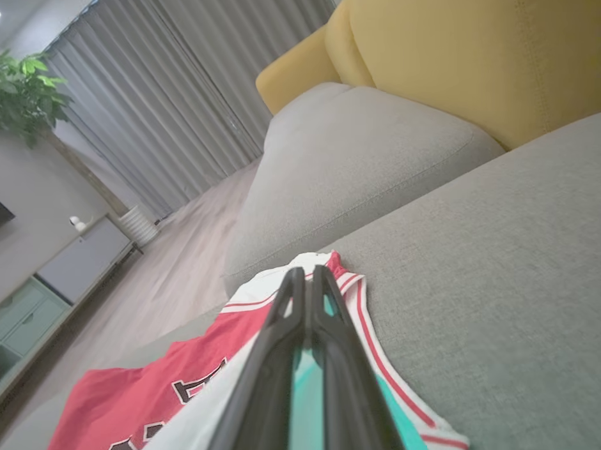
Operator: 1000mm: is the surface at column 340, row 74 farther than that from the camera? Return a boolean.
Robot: true
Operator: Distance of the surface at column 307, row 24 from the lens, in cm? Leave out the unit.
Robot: 313.7
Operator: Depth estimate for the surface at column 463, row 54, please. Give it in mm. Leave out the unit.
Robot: 523
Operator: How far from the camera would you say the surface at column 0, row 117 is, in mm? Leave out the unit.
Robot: 2590
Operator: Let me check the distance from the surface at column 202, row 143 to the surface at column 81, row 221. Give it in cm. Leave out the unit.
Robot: 145.7
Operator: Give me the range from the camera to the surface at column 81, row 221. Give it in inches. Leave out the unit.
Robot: 114.2
